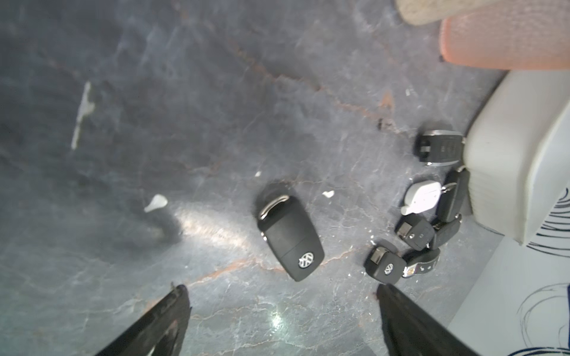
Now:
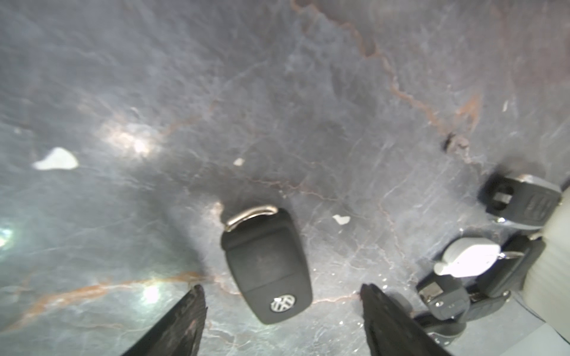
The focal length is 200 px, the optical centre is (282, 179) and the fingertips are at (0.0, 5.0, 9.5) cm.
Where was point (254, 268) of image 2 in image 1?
[283, 238]
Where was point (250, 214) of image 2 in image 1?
[273, 204]
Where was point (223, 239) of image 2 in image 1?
[260, 225]
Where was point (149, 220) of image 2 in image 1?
[211, 228]
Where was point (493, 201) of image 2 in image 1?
[421, 153]
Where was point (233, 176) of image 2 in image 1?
[256, 184]
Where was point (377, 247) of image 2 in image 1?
[357, 207]
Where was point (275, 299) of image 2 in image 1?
[300, 259]
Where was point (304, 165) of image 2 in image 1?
[296, 164]
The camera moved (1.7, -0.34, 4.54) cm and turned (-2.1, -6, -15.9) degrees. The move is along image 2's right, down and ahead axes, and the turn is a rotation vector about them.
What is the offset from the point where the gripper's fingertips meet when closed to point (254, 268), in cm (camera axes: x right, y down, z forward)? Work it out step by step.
In image 1: (283, 238)
Lens distortion: small
Without the rotation = (283, 238) rotated by (2.1, 6, 15.9) degrees = (289, 231)
Disparity in y = 231 − 268 = -37 px
Pixels from centre = 231 − 179 = 52 px
Depth = (focal length × move down − pixels from centre × move ahead) / disparity = (200 × (-0.34) − 52 × 4.54) / (-37) = (-68 − 236.08) / (-37) = -304.08 / (-37) = 8.2 cm
Right of the camera ≈ -1.2 cm
Down from the camera ≈ 3.4 cm
Offset = (right, down, depth) − fingertips = (-1.2, 3.4, 8.2) − (0.0, 5.0, 9.5) = (-1.2, -1.6, -1.3) cm
Between the fingers? no
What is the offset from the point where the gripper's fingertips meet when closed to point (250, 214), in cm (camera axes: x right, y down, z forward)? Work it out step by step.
In image 1: (273, 204)
Lens distortion: small
Without the rotation = (273, 204) rotated by (2.1, 6, 15.9) degrees = (288, 196)
Disparity in x = 288 − 250 = 38 px
Pixels from centre = 288 − 282 = 6 px
Depth = (focal length × move right − pixels from centre × move ahead) / disparity = (200 × 1.7 − 6 × 4.54) / 38 = (340 − 27.24) / 38 = 312.76 / 38 = 8.2 cm
Right of the camera = (x − centre x) × depth / focal length = (250 − 282) × 8.2 / 200 = -1.3 cm
Down from the camera = (y − centre y) × depth / focal length = (214 − 179) × 8.2 / 200 = 1.4 cm
Offset = (right, down, depth) − fingertips = (-1.3, 1.4, 8.2) − (0.0, 5.0, 9.5) = (-1.3, -3.6, -1.3) cm
Between the fingers? no
